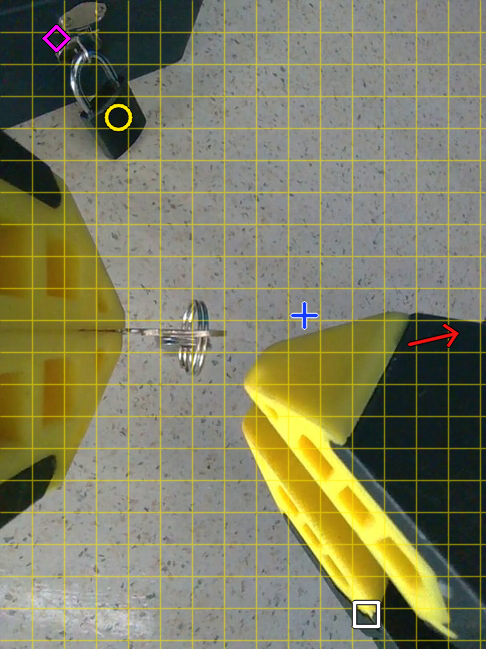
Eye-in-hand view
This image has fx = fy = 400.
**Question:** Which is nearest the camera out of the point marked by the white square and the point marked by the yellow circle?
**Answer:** the point marked by the white square

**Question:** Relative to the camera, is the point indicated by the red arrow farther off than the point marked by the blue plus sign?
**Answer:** no

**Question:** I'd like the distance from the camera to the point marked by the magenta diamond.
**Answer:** 16.9 centimeters

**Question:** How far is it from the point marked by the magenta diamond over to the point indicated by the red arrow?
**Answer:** 19.8 centimeters

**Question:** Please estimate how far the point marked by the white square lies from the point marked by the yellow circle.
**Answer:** 23.7 centimeters

